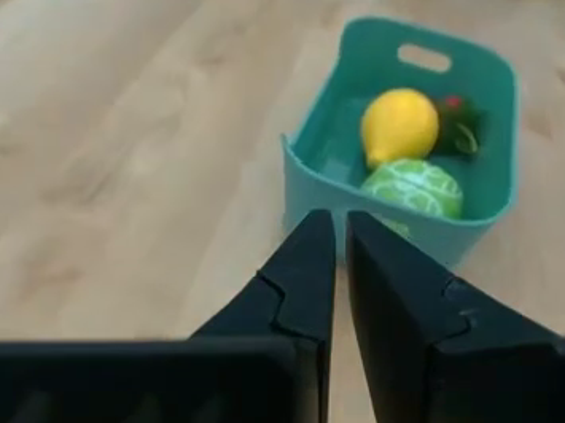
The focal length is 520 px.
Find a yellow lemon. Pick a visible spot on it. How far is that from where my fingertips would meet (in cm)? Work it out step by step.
Where the fingertips would meet: at (344, 238), depth ≈ 11.0 cm
Yellow lemon: at (400, 116), depth ≈ 28.1 cm
Forward = object depth − fingertip depth = 28.1 − 11.0 = 17.1 cm
Right of the fingertips ≈ 4.6 cm
Down from the fingertips ≈ -3.6 cm
Total distance = √(forward² + right² + down²) = √(17.1² + 4.6² + (-3.6)²) = 18.1 cm
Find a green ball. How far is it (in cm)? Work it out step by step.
Position in the image: (408, 182)
Edge pixels: (374, 170), (461, 199)
Size in the image = √((461 − 374)² + (199 − 170)²) = 92 px
Real size ≈ 4.3 cm
Distance from the camera = focal length × real size / size in the image = 520 × 4.3 / 92 = 24.3 cm
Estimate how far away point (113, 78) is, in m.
0.34
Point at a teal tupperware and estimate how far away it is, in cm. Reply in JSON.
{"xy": [322, 151], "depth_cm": 30.4}
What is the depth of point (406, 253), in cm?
8.3
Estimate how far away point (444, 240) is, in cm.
22.0
